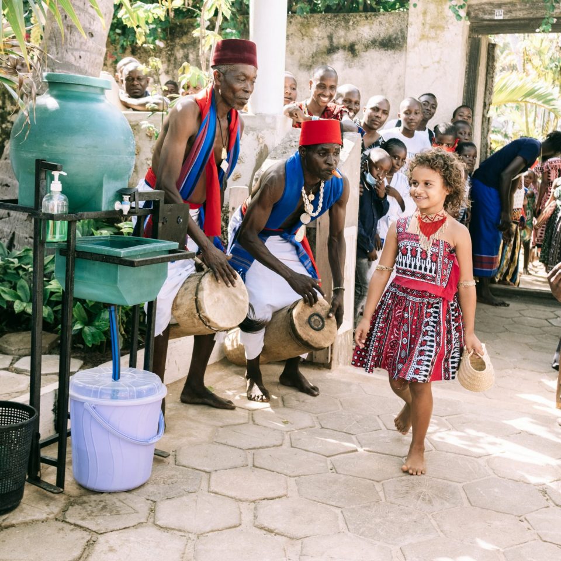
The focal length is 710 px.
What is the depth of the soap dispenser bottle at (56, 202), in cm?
299.0
